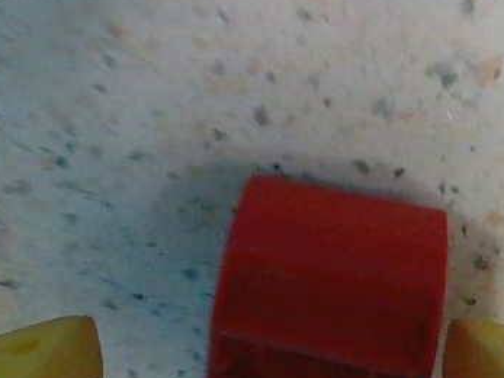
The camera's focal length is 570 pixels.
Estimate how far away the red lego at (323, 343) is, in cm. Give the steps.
Real size ≈ 3.2 cm
Edge pixels: (211, 331), (435, 356)
Size in the image = √((435 - 211)² + (356 - 331)²) = 225 px
Distance from the camera = focal length × real size / size in the image = 570 × 3.2 / 225 = 8.1 cm
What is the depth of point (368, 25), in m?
0.09
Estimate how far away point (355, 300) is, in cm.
8.0
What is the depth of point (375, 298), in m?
0.08
